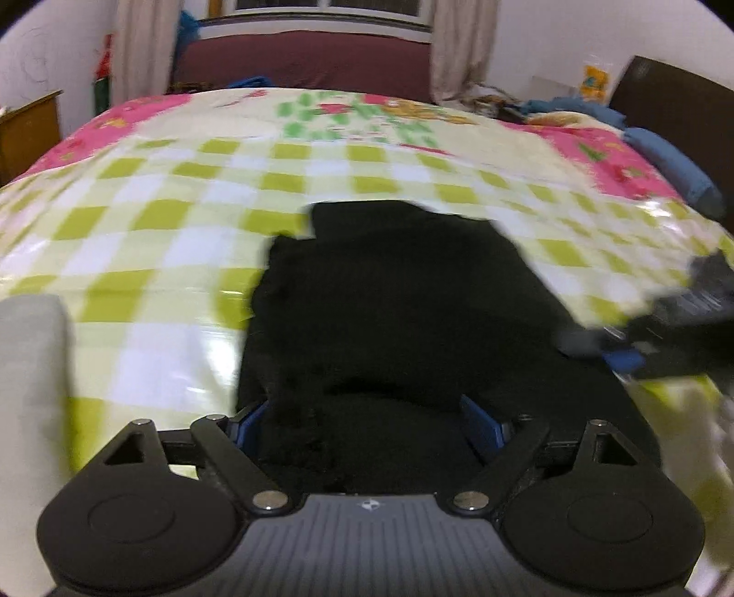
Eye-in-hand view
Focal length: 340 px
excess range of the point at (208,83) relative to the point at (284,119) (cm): 85
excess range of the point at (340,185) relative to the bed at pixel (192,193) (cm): 7
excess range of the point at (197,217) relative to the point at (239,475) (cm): 21
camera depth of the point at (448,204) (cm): 38
